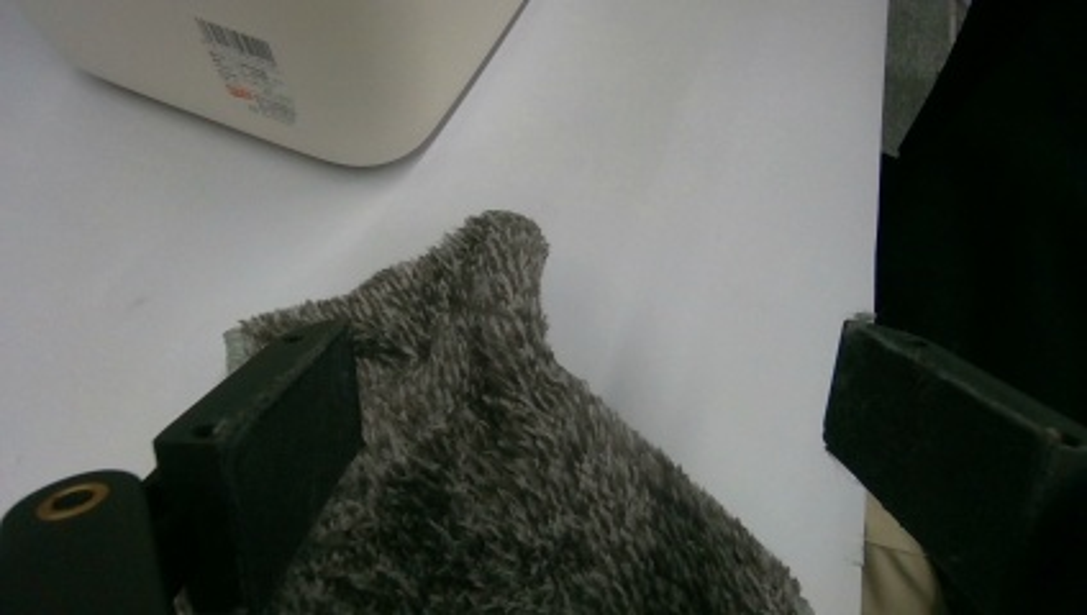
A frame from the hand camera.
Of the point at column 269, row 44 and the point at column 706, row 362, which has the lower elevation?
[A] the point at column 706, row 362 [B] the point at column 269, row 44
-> A
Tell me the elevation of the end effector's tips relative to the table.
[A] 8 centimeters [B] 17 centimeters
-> A
